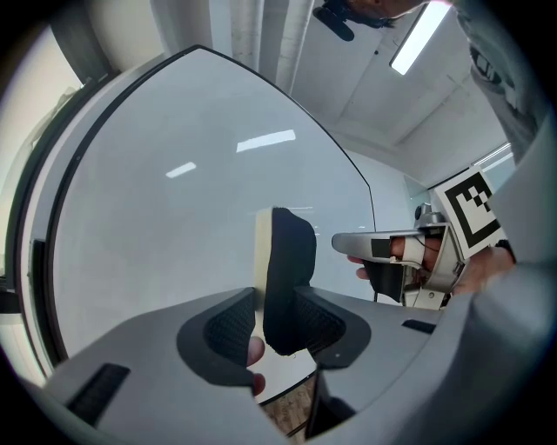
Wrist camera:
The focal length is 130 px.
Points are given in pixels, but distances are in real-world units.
> dist pixel [177, 282] to pixel [185, 277]?
0.013 meters.
> What distance is pixel [342, 118] from the camera at?
A: 1.798 meters B: 1.099 meters
A
> I need the actual distance from pixel [342, 118] to pixel [319, 280], not the on-screen one.
A: 0.278 meters B: 2.667 meters C: 1.256 meters D: 0.591 meters
B
> I need to know: is pixel [363, 289] over 0.8 meters from the camera?
A: No B: Yes
A
